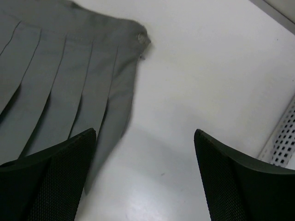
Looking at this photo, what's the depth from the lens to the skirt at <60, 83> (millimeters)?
About 290 millimeters.
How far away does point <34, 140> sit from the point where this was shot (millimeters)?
Somewhere near 282 millimeters.
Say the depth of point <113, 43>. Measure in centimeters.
Its depth is about 28.1 centimeters.
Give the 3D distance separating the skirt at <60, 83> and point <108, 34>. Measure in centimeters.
11.0 centimeters
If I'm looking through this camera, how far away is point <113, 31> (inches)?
10.8 inches.
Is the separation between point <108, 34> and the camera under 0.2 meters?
no
